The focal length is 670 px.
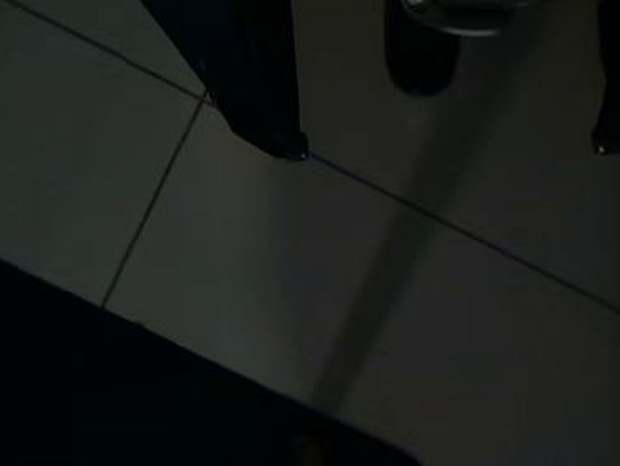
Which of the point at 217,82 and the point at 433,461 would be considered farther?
the point at 433,461

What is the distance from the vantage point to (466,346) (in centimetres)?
67.3

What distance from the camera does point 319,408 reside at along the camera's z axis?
697 millimetres

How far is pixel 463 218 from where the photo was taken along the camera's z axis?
0.654 meters

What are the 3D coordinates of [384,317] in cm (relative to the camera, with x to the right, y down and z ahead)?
(7.7, 8.6, 67.7)

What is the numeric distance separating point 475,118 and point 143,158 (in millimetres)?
328

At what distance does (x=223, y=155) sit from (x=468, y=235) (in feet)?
0.836

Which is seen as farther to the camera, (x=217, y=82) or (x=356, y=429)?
(x=356, y=429)

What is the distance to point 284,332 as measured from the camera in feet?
2.260

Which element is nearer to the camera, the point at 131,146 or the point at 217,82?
the point at 217,82

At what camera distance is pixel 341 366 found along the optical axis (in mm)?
688

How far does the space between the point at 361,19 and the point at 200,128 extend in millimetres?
188

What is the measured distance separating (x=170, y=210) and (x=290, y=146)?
1.934 feet

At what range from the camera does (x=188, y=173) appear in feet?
2.219

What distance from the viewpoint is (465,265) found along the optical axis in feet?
2.169

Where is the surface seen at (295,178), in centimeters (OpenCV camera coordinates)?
(-1.2, -5.4, 66.6)

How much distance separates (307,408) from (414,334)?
0.135 metres

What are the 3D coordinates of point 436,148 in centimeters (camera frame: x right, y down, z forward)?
(12.5, -8.3, 64.7)

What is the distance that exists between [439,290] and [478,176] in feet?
0.398

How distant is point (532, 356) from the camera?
2.192 ft

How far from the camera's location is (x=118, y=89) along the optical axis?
0.672 meters
